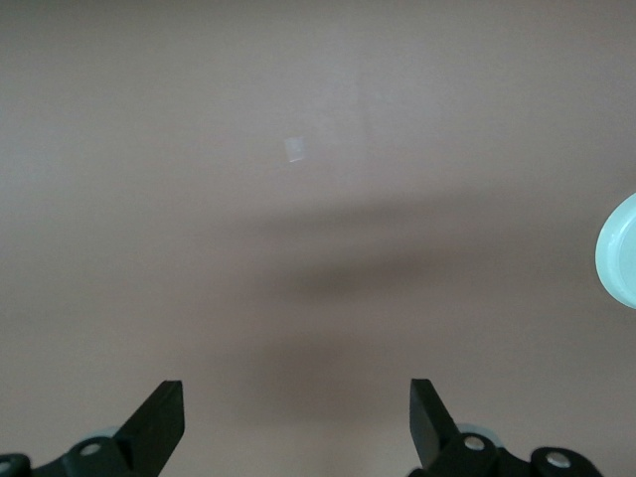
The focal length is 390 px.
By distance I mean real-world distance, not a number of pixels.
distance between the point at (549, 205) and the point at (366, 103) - 276mm
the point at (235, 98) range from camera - 499mm
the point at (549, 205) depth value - 506mm
